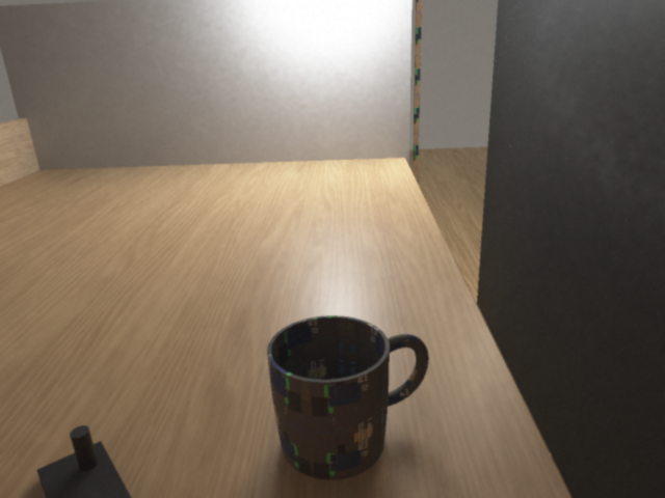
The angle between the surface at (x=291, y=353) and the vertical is 1 deg.
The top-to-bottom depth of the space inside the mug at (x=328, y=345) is 3.1 inches.
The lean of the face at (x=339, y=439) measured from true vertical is 3 deg.
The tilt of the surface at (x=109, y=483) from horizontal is 0 deg.
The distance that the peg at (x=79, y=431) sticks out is 1.1 inches.
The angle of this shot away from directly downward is 68 deg.
